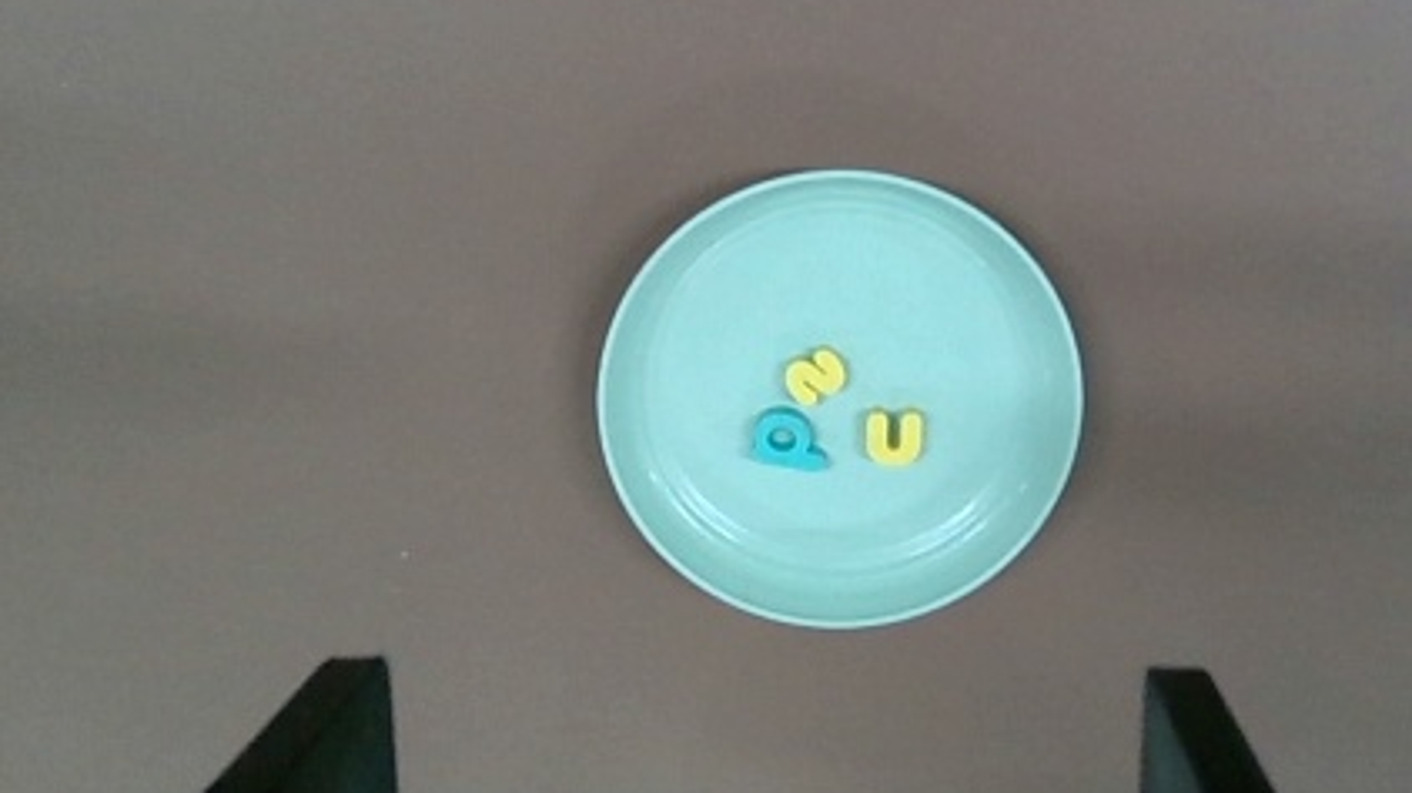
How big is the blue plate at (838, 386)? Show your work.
Actual size ≈ 19.8 cm
Edge pixels: (600, 399), (1082, 399)
Apparent size = 1082 - 600 = 482 px
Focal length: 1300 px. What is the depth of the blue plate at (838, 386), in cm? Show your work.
Distance from the camera = focal length · actual size / apparent size = 1300 · 19.8 / 482 = 53.4 cm
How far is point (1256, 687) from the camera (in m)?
0.594
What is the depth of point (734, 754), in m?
0.597
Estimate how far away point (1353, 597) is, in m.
0.584
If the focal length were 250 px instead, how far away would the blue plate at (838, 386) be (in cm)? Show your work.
Distance from the camera = focal length · actual size / apparent size = 250 · 19.8 / 482 = 10.3 cm
